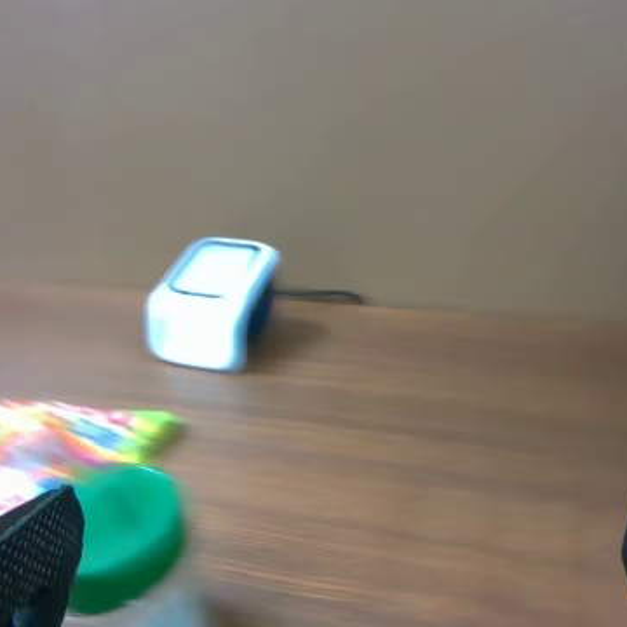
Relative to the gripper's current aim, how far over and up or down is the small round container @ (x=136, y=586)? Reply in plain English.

That's 8.6 cm to the left and 11.9 cm down.

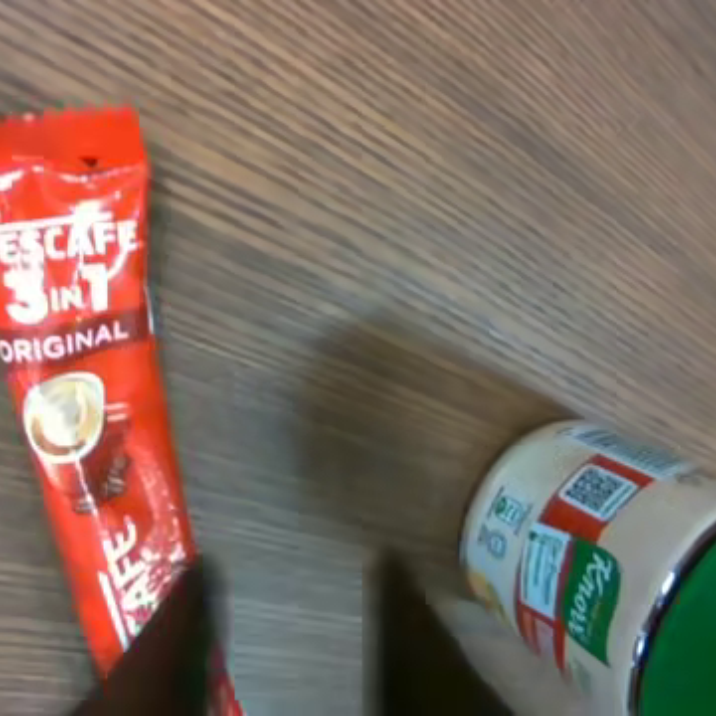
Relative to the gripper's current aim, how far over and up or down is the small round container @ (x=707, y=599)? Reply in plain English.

That's 8.3 cm to the right and 2.8 cm down.

